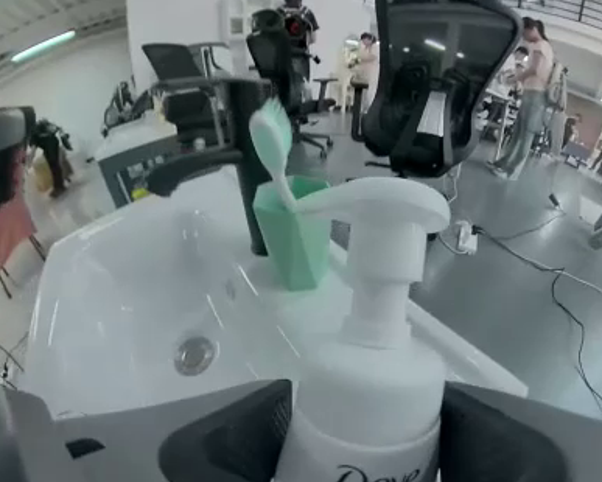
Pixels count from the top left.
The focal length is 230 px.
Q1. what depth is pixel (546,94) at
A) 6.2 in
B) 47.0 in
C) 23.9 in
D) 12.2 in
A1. B)

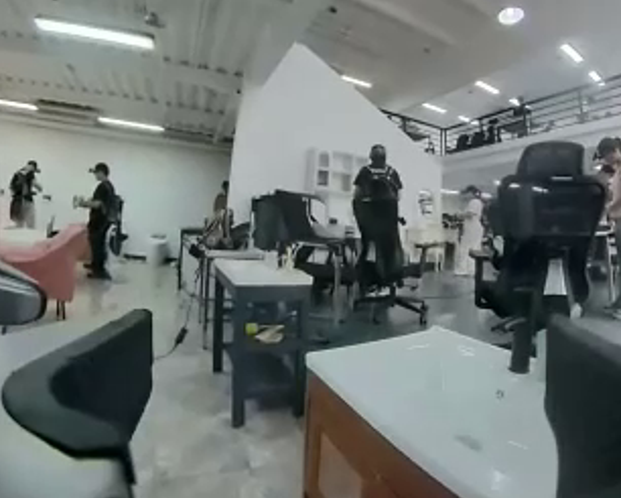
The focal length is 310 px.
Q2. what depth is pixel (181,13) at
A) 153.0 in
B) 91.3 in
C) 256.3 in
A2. B)

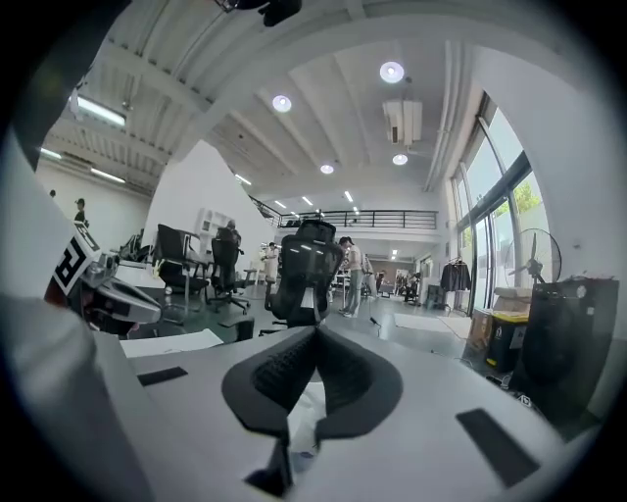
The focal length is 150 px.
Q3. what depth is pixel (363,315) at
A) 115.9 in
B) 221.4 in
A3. A)

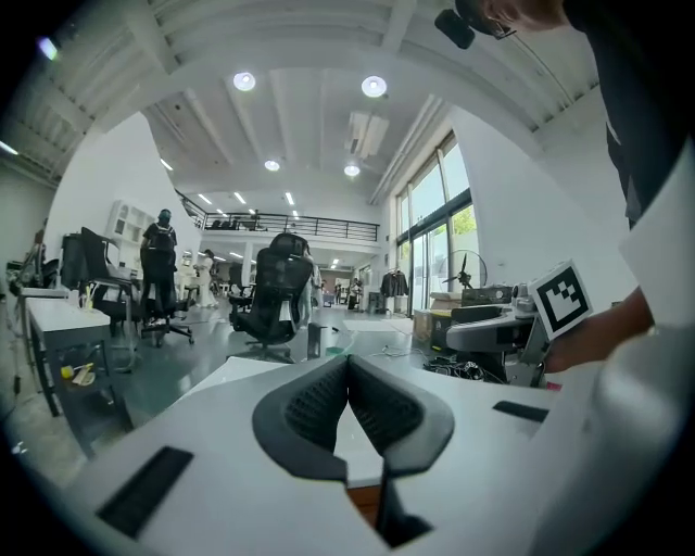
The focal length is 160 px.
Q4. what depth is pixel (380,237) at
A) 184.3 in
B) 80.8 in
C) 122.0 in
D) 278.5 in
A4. D)

